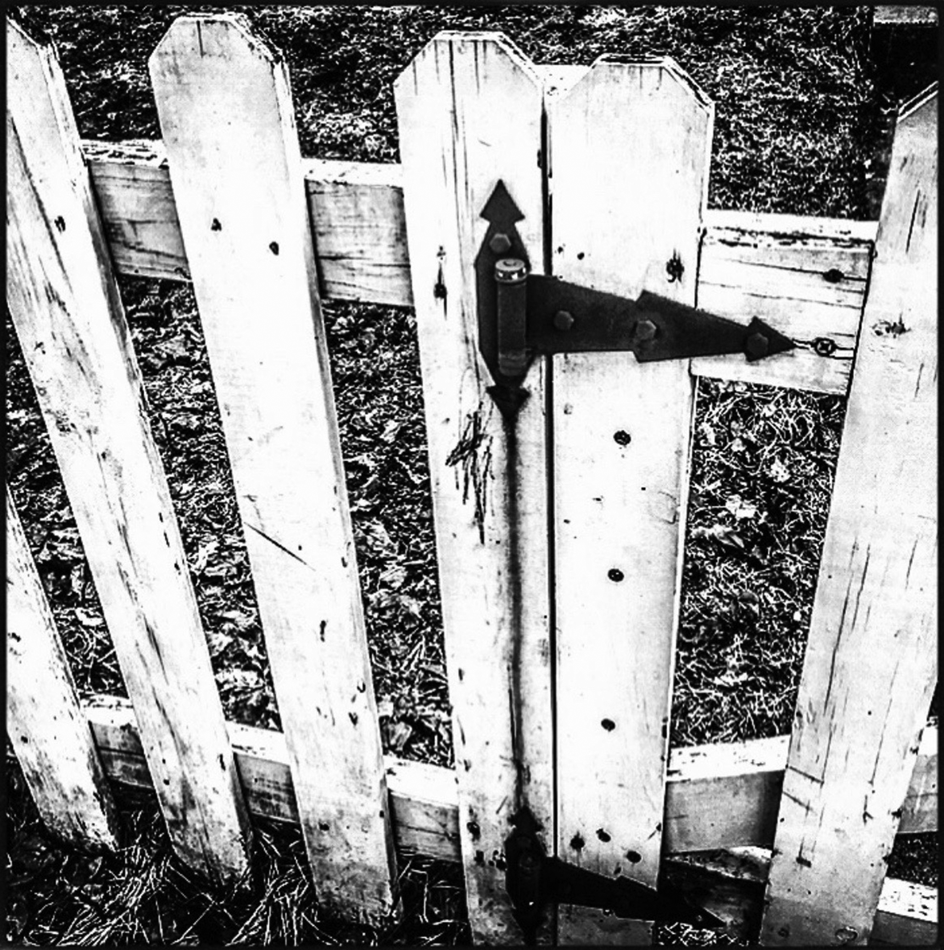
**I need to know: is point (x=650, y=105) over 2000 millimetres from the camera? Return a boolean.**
False

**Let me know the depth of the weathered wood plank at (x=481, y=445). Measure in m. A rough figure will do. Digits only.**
1.29

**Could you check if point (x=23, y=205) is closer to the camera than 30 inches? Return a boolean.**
False

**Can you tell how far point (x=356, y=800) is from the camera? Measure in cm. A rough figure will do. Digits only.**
159

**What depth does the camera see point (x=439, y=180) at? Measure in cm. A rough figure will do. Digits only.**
117

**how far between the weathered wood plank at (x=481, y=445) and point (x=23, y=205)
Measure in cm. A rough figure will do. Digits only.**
43

